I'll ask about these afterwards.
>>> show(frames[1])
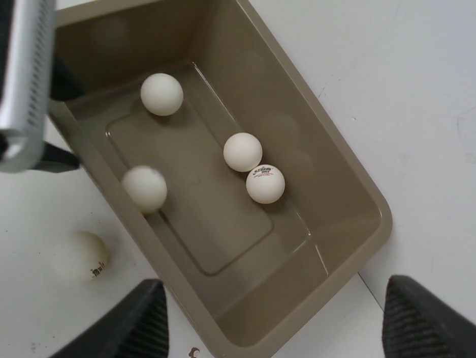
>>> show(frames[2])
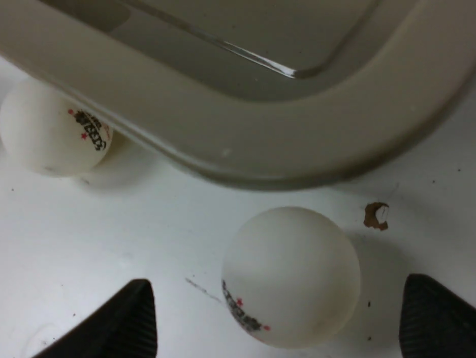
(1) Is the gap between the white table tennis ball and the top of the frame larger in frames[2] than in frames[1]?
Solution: Yes
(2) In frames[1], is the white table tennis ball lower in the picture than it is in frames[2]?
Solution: No
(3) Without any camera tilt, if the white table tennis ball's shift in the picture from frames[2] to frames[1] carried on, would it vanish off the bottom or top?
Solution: Top
